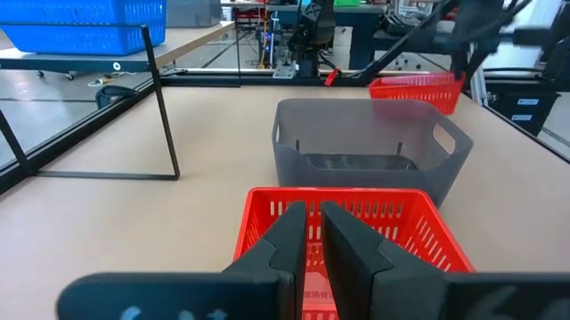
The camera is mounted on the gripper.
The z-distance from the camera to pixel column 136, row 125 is 528 millimeters.
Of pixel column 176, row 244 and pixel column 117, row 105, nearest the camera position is pixel column 176, row 244.
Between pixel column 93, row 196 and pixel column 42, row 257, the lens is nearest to pixel column 42, row 257.
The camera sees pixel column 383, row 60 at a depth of 723 millimeters.
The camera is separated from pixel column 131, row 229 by 303 millimeters.
